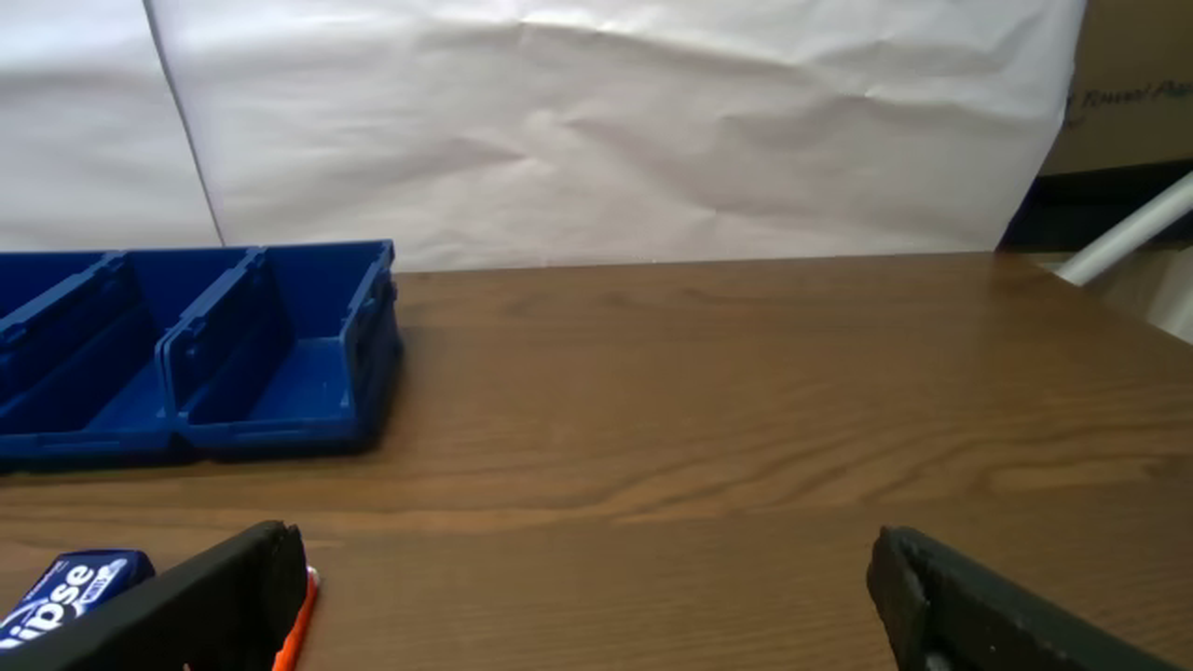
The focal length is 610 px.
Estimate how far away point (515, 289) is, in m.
0.57
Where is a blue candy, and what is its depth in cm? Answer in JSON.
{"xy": [68, 595], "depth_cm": 25.4}
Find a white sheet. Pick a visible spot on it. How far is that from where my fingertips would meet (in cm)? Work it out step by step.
Where the fingertips would meet: pixel (595, 529), depth ≈ 9.9 cm
White sheet: pixel (616, 129), depth ≈ 54.0 cm
Forward = object depth - fingertip depth = 54.0 - 9.9 = 44.1 cm
Right of the fingertips ≈ 2.0 cm
Down from the fingertips ≈ -21.8 cm
Straight-line distance = √(forward² + right² + down²) = √(44.1² + 2.0² + (-21.8)²) = 49.2 cm
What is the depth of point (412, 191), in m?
0.55
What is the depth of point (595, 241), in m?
0.59
